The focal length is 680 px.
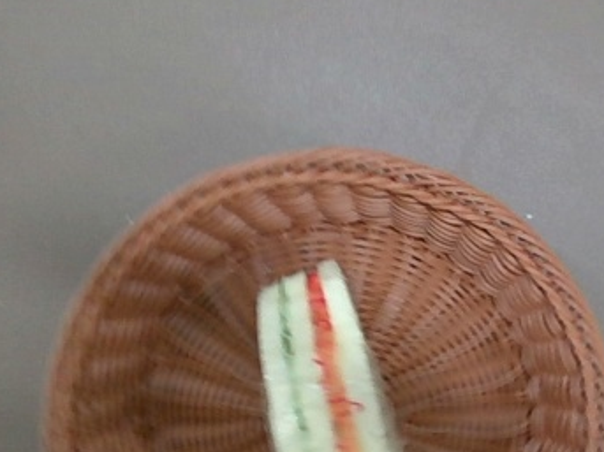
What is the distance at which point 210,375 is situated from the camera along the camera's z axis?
1.286 feet

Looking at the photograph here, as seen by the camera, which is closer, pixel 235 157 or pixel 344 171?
pixel 344 171

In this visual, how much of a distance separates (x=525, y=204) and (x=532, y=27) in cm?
10.0

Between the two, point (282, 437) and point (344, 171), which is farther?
point (344, 171)

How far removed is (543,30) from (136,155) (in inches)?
9.45

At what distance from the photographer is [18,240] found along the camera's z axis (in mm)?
416

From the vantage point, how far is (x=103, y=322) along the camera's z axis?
1.189 ft

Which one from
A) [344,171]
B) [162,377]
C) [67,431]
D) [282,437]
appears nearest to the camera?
[282,437]

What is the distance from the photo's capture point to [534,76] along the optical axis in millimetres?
378

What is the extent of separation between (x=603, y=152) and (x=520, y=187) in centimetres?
5.2

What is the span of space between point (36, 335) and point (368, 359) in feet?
0.673

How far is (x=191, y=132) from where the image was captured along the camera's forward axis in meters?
0.402

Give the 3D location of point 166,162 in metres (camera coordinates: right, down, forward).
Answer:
(-0.075, -0.035, 0.404)

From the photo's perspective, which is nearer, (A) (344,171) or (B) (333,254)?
(A) (344,171)

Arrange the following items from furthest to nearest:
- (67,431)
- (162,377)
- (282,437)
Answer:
1. (162,377)
2. (67,431)
3. (282,437)

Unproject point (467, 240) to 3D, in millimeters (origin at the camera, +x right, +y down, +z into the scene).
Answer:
(86, 7, 347)

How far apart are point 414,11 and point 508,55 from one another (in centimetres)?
5.8

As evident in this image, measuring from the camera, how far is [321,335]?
33.4 centimetres

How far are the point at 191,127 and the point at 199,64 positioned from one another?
35 millimetres

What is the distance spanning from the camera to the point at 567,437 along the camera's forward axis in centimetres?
34.2

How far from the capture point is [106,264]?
0.351 metres

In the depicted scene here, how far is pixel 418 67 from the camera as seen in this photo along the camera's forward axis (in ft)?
1.265

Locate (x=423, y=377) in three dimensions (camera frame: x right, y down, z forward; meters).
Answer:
(0.068, 0.085, 0.374)
